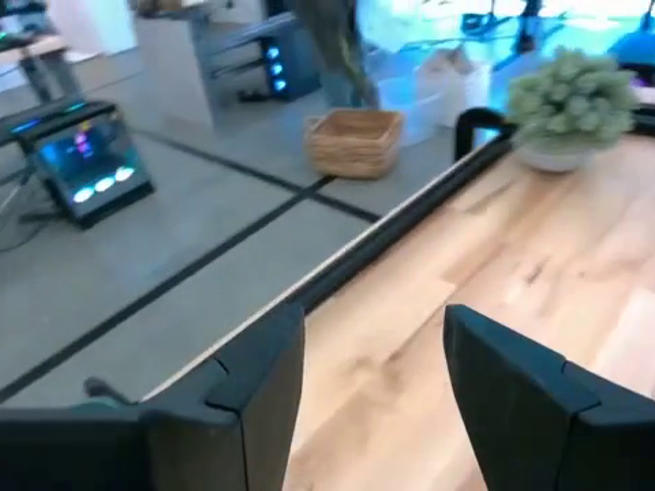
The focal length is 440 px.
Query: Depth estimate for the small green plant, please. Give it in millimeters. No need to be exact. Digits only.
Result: 493
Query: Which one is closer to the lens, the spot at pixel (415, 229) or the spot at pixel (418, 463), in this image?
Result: spot at pixel (418, 463)
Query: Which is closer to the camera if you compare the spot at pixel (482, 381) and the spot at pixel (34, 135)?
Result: spot at pixel (482, 381)
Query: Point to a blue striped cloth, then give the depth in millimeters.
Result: not in frame
